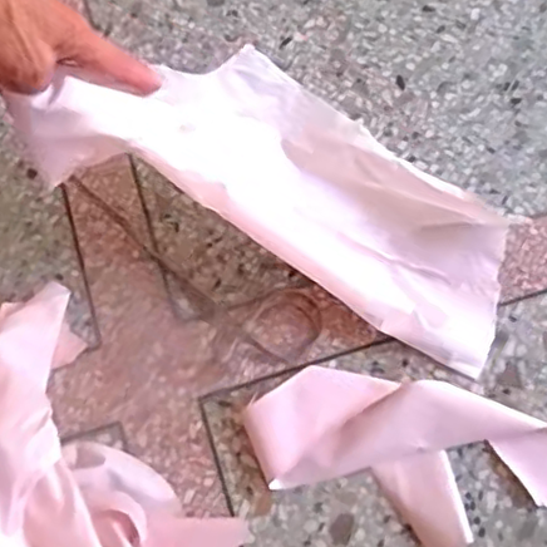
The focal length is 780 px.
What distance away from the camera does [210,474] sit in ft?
2.07

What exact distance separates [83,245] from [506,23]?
46.7cm

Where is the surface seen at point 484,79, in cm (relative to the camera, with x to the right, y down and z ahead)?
(20.5, -18.8, 75.3)

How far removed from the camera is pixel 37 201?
71.3cm

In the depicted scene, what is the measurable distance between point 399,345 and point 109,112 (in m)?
0.30

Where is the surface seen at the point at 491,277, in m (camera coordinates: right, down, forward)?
(0.190, 0.004, 0.683)

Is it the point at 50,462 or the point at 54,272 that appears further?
the point at 54,272

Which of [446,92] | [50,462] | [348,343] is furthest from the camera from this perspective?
[446,92]

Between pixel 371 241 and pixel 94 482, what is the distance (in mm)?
302

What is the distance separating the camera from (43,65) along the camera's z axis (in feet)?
1.62

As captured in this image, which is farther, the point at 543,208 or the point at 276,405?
the point at 543,208

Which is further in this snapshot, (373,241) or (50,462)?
(373,241)

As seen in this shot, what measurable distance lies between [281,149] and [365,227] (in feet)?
0.33

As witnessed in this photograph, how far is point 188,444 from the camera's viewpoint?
638 mm

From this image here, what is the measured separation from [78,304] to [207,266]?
116 mm

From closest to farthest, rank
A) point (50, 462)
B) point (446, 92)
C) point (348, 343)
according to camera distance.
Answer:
point (50, 462), point (348, 343), point (446, 92)

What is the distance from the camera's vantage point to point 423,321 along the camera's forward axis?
64.9cm

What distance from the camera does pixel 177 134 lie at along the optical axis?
0.59 m

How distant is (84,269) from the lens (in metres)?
0.69

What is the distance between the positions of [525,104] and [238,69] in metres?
0.28

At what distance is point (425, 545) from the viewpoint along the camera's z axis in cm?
60.7

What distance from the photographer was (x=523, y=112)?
740 millimetres

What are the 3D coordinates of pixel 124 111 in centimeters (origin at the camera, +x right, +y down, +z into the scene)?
(-10.6, -11.6, 55.5)
